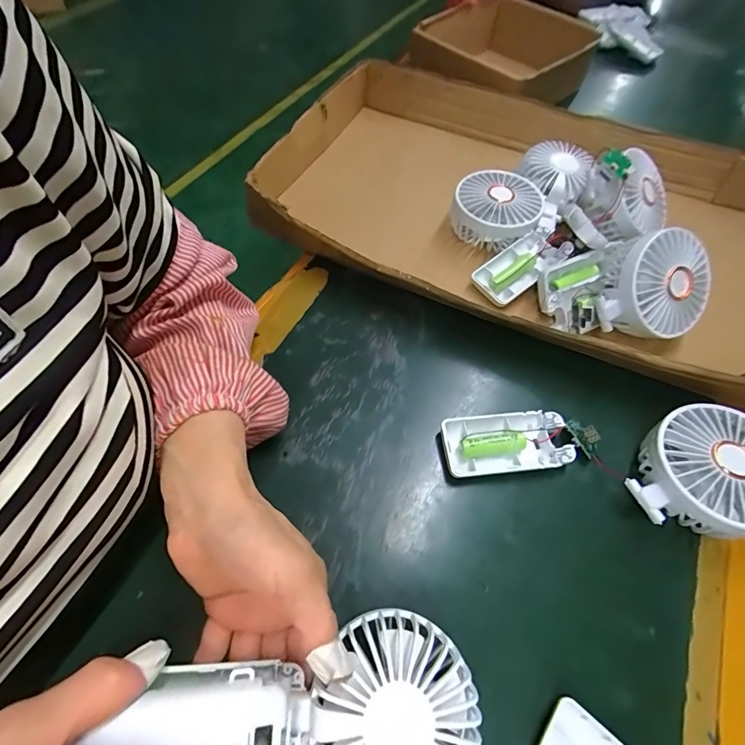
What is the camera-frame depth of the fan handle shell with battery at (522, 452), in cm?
31.0
